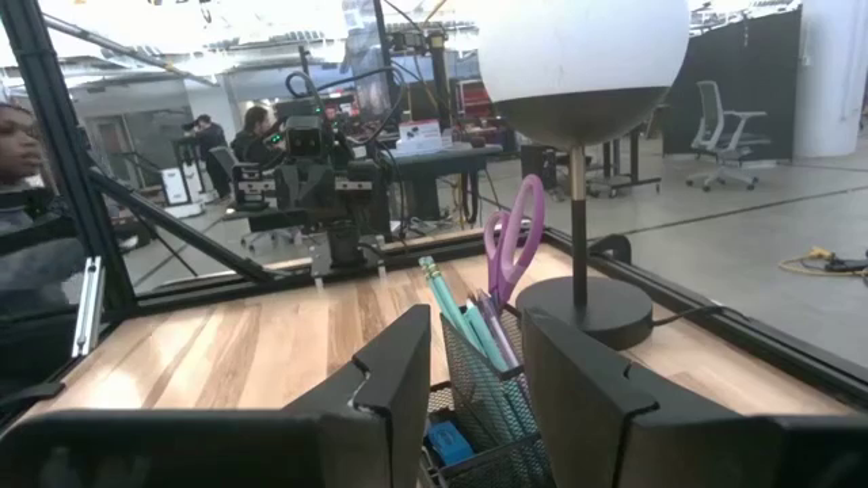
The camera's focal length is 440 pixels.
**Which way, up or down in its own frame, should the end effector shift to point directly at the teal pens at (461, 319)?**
down

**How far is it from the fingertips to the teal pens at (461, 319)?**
224 mm

